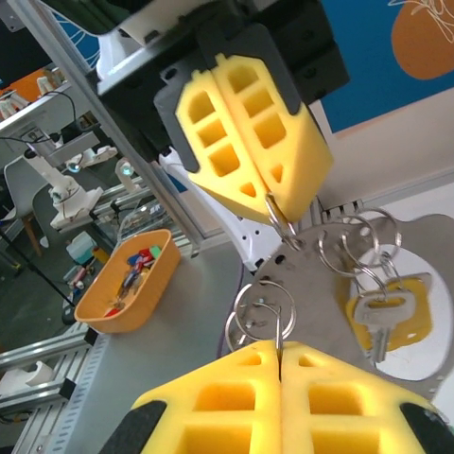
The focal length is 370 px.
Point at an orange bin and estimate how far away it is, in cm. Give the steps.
Position in the image: (99, 298)
Endpoints: (99, 330), (168, 231)
Size in the image = sqrt((168 - 99)^2 + (330 - 231)^2) = 121 px
Real size: about 25.1 cm
Distance from the camera = focal length * real size / size in the image = 370 * 25.1 / 121 = 76.8 cm
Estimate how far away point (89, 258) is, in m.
2.87
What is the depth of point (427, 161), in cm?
77.4
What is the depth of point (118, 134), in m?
0.72
